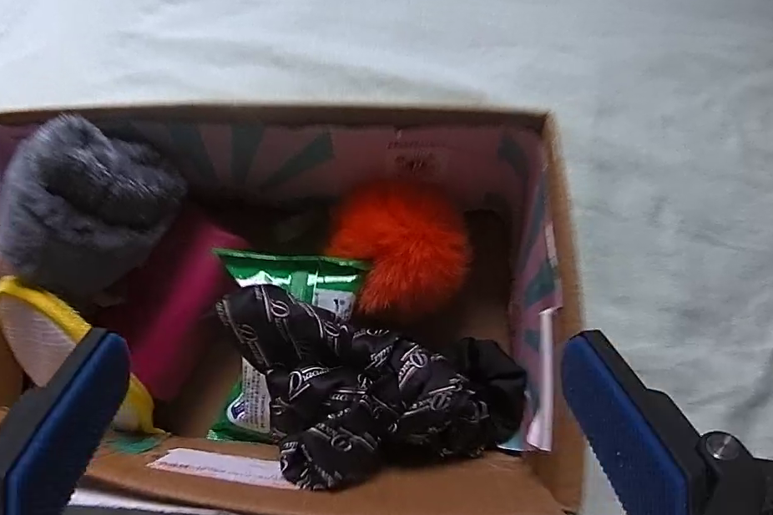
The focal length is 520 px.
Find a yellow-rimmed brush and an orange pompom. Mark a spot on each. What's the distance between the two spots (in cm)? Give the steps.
Yellow-rimmed brush: at (38, 330), depth ≈ 20.9 cm
Orange pompom: at (398, 243), depth ≈ 22.8 cm
Offset across the image ≈ 17.5 cm
Depth offset = 22.8 - 20.9 = 1.9 cm
Total distance = √(offset across the image² + depth offset²) = √(17.5² + 1.9²) = 17.6 cm
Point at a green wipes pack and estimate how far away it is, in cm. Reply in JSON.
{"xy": [294, 276], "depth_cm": 23.8}
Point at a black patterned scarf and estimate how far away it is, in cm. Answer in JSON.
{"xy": [364, 391], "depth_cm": 18.8}
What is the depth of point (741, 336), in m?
0.23
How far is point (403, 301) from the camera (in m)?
0.23
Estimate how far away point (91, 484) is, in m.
0.16
